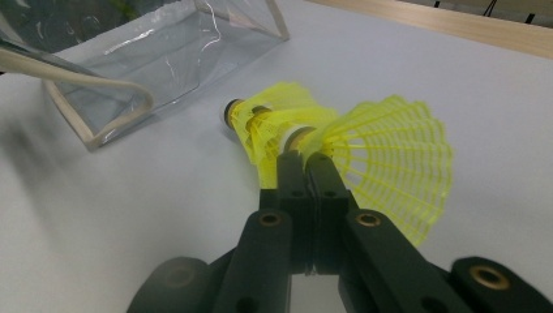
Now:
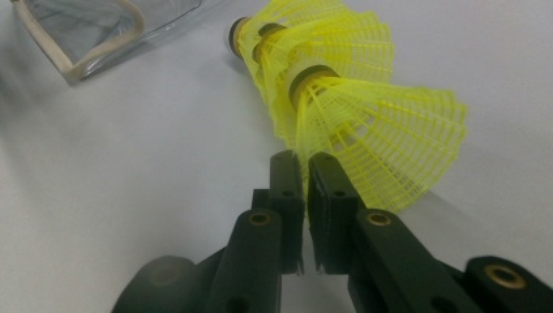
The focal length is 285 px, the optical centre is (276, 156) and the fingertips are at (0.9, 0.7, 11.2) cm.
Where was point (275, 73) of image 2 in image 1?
[264, 139]
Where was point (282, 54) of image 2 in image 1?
[271, 127]
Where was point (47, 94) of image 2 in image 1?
[70, 159]
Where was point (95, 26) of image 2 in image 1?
[112, 100]
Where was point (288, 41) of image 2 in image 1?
[277, 118]
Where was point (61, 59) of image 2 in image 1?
[84, 130]
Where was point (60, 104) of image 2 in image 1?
[81, 167]
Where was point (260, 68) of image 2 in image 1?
[250, 135]
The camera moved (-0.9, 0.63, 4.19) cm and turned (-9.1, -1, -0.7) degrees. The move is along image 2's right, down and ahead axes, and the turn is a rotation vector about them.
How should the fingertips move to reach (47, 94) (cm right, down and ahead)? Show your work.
Match in image 1: (70, 159)
Lens distortion: small
Corrected for the turn = (70, 159) rotated by (9.1, 1, 0.7) degrees = (75, 111)
Disparity in x = 75 - 47 = 28 px
Pixels from centre = 75 - 276 = -201 px
Depth = (focal length * move right - pixels from centre * move ahead) / disparity = (285 * (-0.9) - (-201) * 4.19) / 28 = (-256.5 - (-842.19)) / 28 = 585.69 / 28 = 20.9 cm
Right of the camera ~ -17.0 cm
Down from the camera ~ -4.6 cm
From the fingertips = (right, down, depth) - fingertips = (-17.0, -4.6, 20.9) - (0.9, 0.7, 11.2) = (-17.9, -5.3, 9.7) cm
Between the fingers? no
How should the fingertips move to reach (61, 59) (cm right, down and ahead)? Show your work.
Match in image 1: (84, 130)
Lens distortion: small
Corrected for the turn = (84, 130) rotated by (9.1, 1, 0.7) degrees = (86, 81)
Disparity in x = 86 - 61 = 25 px
Pixels from centre = 86 - 276 = -190 px
Depth = (focal length * move right - pixels from centre * move ahead) / disparity = (285 * (-0.9) - (-190) * 4.19) / 25 = (-256.5 - (-796.1)) / 25 = 539.6 / 25 = 21.6 cm
Right of the camera ~ -16.5 cm
Down from the camera ~ -7.4 cm
From the fingertips = (right, down, depth) - fingertips = (-16.5, -7.4, 21.6) - (0.9, 0.7, 11.2) = (-17.4, -8.1, 10.4) cm
Between the fingers? no
